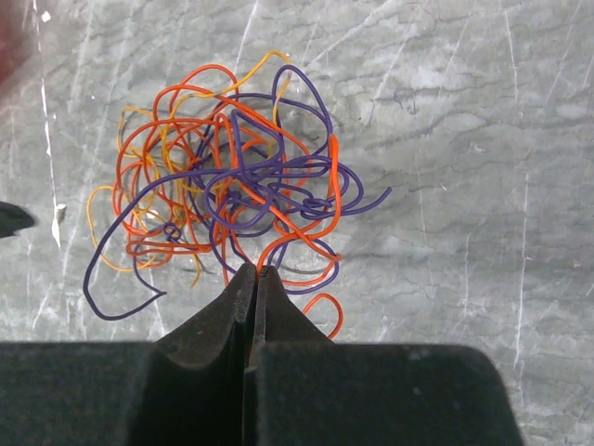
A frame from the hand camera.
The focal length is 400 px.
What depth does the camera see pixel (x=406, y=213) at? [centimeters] 19.5 cm
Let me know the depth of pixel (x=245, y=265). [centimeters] 14.1 cm
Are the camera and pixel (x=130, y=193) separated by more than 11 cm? Yep
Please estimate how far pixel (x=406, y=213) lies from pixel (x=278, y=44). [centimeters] 10.4 cm
